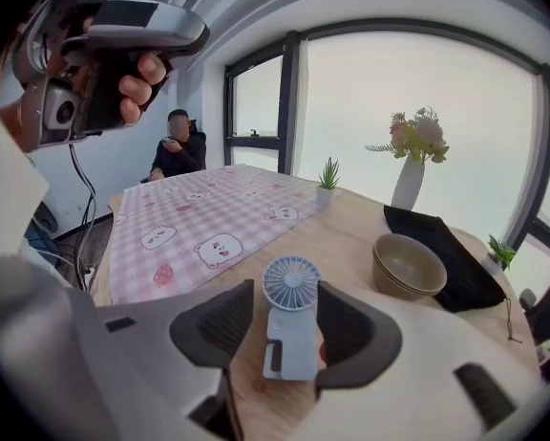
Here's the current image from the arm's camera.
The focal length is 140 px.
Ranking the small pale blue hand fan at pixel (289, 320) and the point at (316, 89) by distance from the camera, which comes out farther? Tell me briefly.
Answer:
The point at (316, 89) sits farther back.
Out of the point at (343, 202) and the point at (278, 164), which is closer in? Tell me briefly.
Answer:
The point at (343, 202) is closest.
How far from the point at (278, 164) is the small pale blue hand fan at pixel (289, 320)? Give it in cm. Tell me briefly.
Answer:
Best guess: 115.7cm.
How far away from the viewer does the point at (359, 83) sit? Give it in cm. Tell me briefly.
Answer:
57.1cm from the camera.
